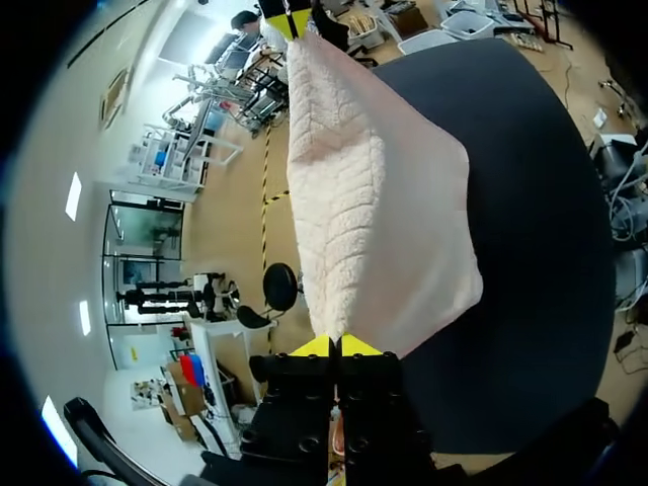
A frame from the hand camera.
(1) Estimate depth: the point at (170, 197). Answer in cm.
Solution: About 320.9 centimetres
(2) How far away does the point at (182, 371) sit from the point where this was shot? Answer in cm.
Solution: About 132.5 centimetres
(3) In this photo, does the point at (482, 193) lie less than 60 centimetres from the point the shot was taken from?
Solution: Yes
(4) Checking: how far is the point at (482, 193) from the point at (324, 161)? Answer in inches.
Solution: About 15.0 inches
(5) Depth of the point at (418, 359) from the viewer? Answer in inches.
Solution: About 16.2 inches
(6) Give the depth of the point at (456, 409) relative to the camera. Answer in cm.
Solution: About 33.3 centimetres
